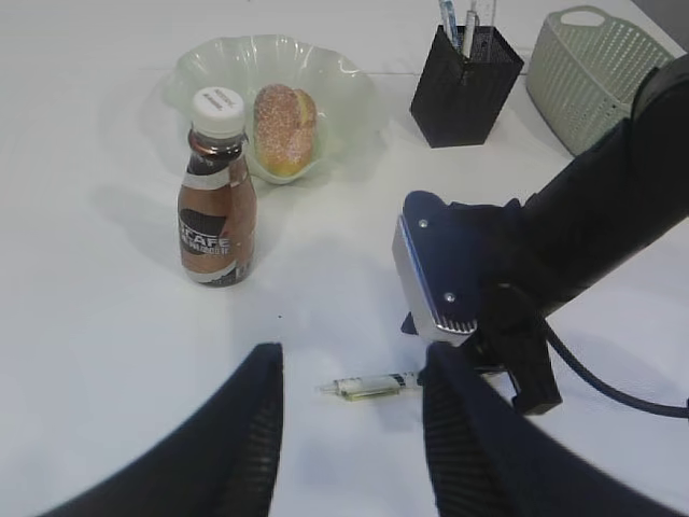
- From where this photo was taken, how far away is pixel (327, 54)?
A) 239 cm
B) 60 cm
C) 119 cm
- B
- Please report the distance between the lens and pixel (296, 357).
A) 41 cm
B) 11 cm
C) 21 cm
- A
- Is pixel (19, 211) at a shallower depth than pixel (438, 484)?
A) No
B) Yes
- A
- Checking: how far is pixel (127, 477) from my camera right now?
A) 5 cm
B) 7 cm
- B
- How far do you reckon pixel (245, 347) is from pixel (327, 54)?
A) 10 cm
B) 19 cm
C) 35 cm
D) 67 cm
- C
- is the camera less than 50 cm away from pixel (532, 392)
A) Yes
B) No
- A
